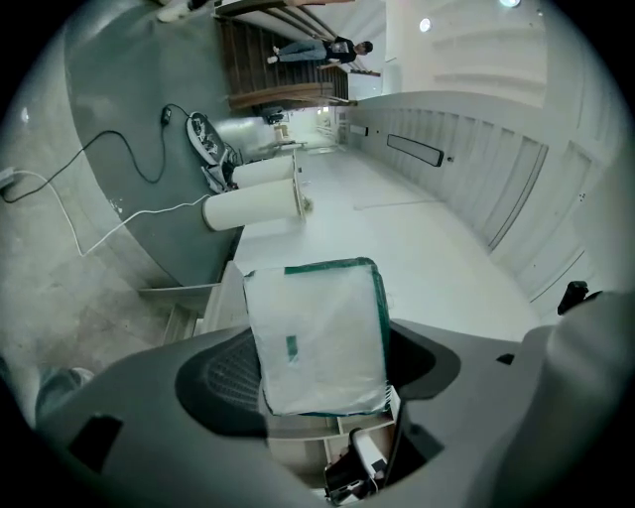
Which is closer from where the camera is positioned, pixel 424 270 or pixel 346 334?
pixel 346 334

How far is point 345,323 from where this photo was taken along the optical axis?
6.0 centimetres

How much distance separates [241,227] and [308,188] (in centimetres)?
111.0

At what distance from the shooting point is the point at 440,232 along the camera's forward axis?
1281 millimetres

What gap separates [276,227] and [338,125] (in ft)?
16.415

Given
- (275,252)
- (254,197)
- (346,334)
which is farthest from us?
(275,252)

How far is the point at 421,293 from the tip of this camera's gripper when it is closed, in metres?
1.045

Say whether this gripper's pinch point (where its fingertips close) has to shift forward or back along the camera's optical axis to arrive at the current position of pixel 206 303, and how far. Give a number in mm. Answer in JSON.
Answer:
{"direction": "forward", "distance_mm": 542}

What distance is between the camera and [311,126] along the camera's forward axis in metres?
4.126

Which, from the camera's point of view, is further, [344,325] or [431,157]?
[431,157]

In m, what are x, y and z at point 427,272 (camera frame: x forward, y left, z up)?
(0.983, -0.815, -0.149)

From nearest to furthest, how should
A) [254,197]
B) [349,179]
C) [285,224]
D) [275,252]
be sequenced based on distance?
1. [254,197]
2. [275,252]
3. [285,224]
4. [349,179]

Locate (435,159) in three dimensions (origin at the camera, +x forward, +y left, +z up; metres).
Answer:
(1.301, -1.336, 1.078)

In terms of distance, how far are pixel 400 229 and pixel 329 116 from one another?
500.3 cm

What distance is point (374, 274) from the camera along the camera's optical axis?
6.4 centimetres

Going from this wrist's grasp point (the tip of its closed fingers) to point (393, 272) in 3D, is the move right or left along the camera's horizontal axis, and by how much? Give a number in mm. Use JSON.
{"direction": "right", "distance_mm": 527}

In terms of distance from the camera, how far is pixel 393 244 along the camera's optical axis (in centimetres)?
120.1

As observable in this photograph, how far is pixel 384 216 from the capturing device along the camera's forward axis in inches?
58.67

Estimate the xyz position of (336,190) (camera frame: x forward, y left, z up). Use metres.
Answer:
(1.977, -0.247, 0.870)

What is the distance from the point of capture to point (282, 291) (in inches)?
2.43

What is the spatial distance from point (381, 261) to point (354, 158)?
3257 millimetres

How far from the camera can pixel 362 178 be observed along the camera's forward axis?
227.9 centimetres

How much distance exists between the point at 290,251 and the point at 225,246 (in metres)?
0.630

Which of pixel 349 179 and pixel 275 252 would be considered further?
pixel 349 179

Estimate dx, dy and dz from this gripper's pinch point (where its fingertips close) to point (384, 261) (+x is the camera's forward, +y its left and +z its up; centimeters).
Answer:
(97.4, -48.9, -1.4)

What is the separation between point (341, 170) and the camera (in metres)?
2.589

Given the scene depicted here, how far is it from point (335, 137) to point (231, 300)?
18.608 ft
